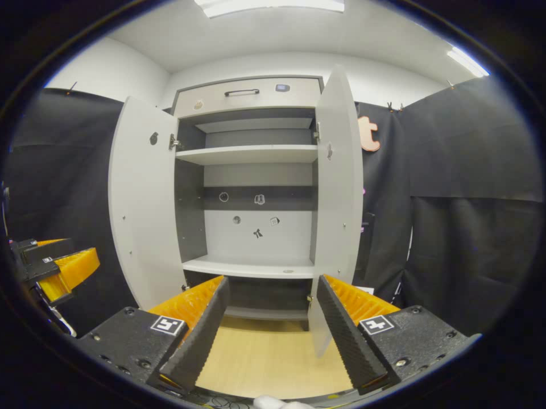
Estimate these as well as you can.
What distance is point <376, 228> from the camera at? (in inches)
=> Approximately 41.2 inches.
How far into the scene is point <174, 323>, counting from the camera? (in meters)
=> Approximately 0.063 meters.
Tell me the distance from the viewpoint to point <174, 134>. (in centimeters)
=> Approximately 52.2 centimeters.
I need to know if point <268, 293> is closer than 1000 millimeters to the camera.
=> Yes.
